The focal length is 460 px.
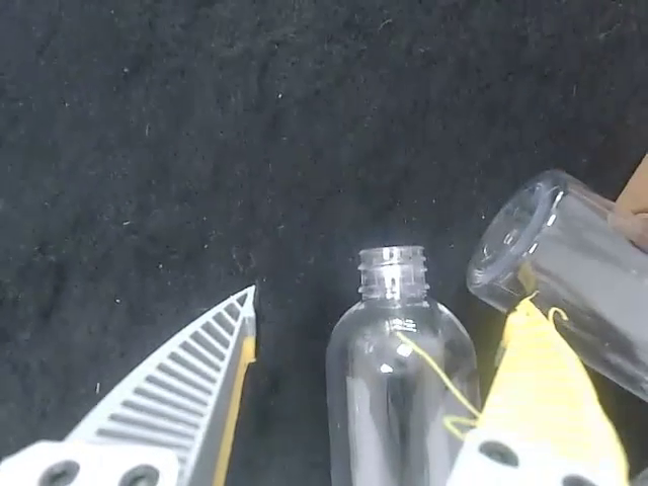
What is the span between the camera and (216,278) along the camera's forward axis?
0.510 ft

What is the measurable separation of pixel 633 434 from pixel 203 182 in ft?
0.526

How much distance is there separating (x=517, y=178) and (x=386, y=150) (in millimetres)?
45

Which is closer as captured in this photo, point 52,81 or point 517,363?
point 517,363

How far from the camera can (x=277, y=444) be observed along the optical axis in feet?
0.489

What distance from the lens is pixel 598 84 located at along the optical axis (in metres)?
0.156

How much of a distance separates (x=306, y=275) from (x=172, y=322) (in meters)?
0.047

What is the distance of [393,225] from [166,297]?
80mm

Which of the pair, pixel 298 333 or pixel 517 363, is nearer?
pixel 517 363

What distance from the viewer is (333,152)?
0.519 feet

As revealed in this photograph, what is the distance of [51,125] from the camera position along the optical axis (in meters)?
0.164

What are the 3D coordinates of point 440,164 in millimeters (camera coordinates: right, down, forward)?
(43, -24, 156)

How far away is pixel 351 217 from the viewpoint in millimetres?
156

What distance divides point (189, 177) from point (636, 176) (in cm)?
14.7

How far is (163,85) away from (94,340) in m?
0.091

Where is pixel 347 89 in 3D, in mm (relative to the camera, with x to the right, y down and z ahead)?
(12, -51, 161)

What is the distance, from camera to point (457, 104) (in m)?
0.158

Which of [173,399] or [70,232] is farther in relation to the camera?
[70,232]

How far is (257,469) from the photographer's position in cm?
14.9

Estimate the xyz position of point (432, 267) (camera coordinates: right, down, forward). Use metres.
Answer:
(0.040, 0.010, 0.153)

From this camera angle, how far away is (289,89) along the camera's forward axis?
0.161 metres
